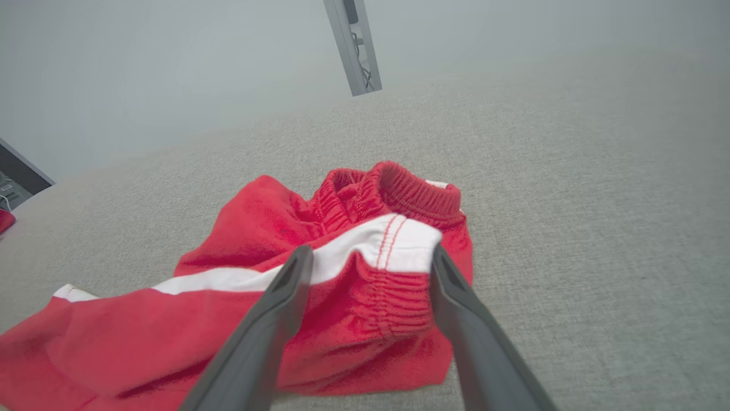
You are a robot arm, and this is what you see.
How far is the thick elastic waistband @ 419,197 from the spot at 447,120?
14.9cm.
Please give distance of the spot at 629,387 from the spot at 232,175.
31.6cm.
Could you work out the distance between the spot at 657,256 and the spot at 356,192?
15.1cm.
